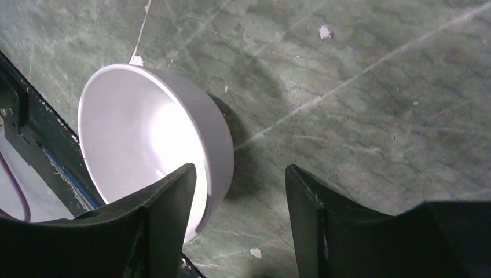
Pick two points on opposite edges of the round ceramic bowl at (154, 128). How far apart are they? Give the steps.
Actual size: about 10.8 cm
Edges: (78, 106), (230, 184)
Apparent size = sqrt((230 - 78)^2 + (184 - 106)^2) = 171 px
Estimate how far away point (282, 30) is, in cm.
13.7
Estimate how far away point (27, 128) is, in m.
0.32
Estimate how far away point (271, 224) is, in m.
0.18
